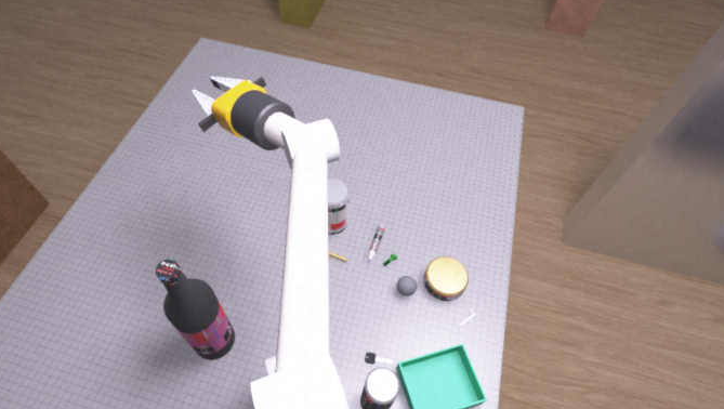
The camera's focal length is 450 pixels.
Quick one: depth of the ball at [406, 286]?
(a) 59.4 centimeters (b) 132.7 centimeters (c) 88.8 centimeters
c

Pixel [218, 293] is how far from the can at [446, 278]?
(a) 45.2 centimeters (b) 21.4 centimeters
a

Which of the two, the can at [446, 278] or pixel [55, 189], is further from the camera?
(a) pixel [55, 189] (b) the can at [446, 278]
a

What is the depth value of pixel [253, 95]?
(a) 28.7 centimeters (b) 61.4 centimeters
b

Okay, pixel [250, 290] versus pixel [223, 111]: which one's closer to the camera?
(a) pixel [223, 111] (b) pixel [250, 290]
a

the camera and pixel [198, 334] less than 30 centimeters apart?
(a) Yes (b) No
b

Is pixel [218, 293] more distant from the camera than 40 centimeters?
(a) Yes (b) No
a

